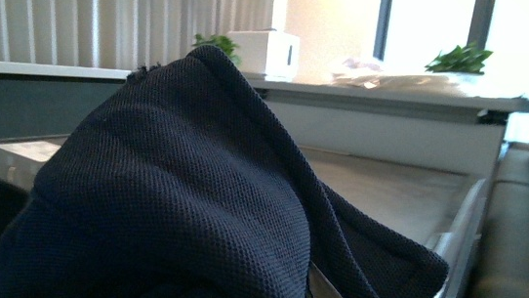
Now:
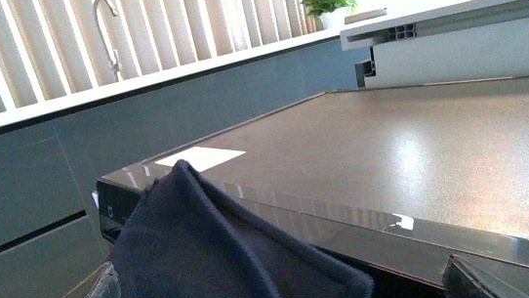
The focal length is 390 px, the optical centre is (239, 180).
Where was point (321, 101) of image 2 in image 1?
hidden
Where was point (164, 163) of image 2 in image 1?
[5, 148]
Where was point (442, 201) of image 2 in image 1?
hidden
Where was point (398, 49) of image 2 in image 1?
hidden
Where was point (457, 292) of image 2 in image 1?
on the gripper
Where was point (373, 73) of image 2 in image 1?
hidden
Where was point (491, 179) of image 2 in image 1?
hidden
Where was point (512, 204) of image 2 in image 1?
hidden
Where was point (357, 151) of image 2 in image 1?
hidden
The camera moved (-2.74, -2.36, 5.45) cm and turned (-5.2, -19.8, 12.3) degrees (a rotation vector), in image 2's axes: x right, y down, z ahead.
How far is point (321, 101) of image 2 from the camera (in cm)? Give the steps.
Same point in image 1: hidden, so can't triangulate
Depth by eye ≈ 76.7 cm
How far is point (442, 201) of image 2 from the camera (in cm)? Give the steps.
Same point in image 1: hidden, so can't triangulate
Depth by eye ≈ 26.3 cm
